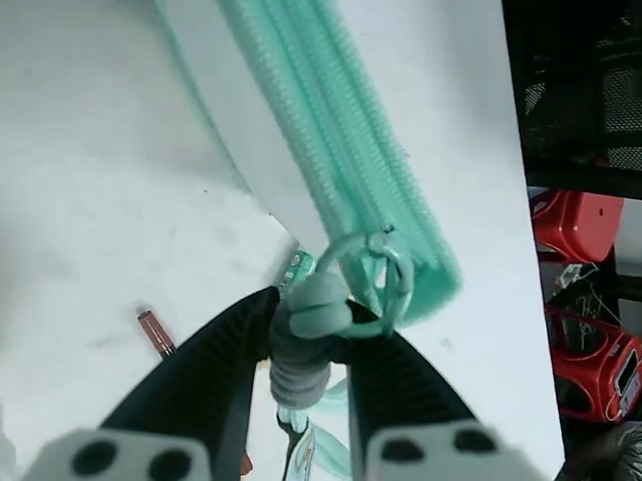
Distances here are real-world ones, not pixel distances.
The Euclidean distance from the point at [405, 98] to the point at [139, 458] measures 0.36 m.
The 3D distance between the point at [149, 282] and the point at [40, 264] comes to 0.06 m.
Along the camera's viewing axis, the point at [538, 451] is 0.64 m out.
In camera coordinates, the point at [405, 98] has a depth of 0.38 m.
